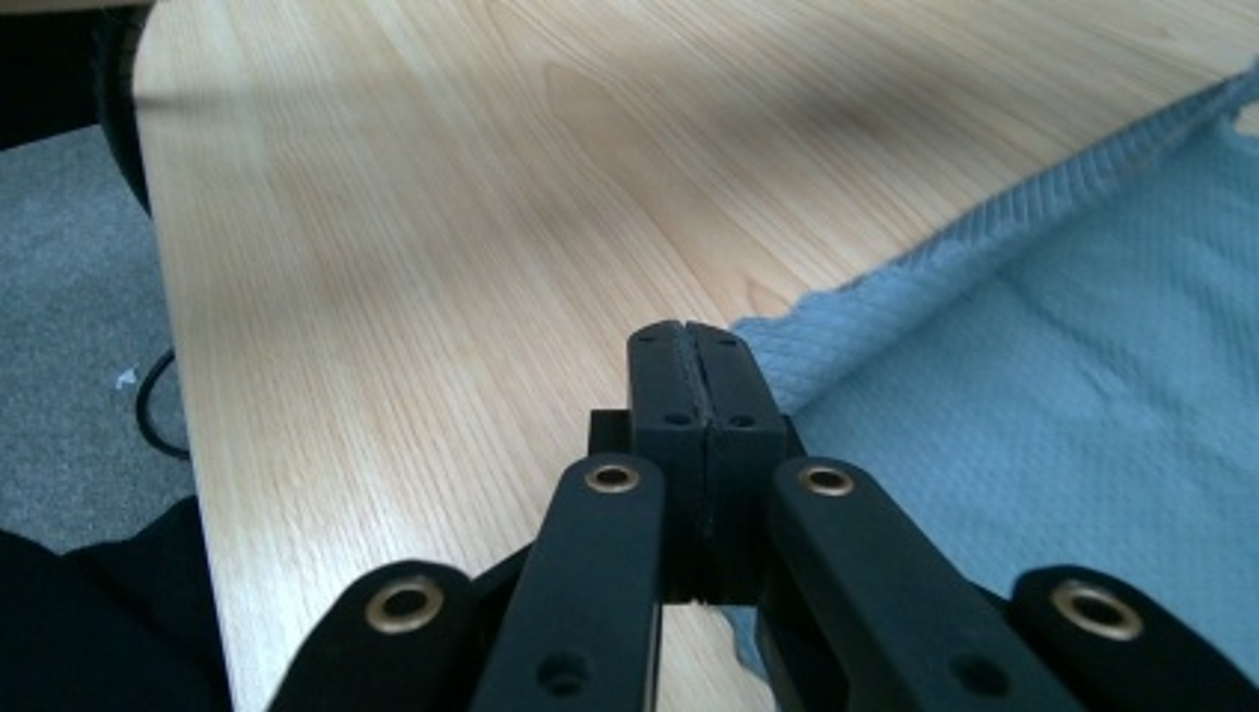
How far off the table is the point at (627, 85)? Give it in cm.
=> The point at (627, 85) is 0.0 cm above the table.
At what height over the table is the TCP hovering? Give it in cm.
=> The fingertips are 3.5 cm off the table.
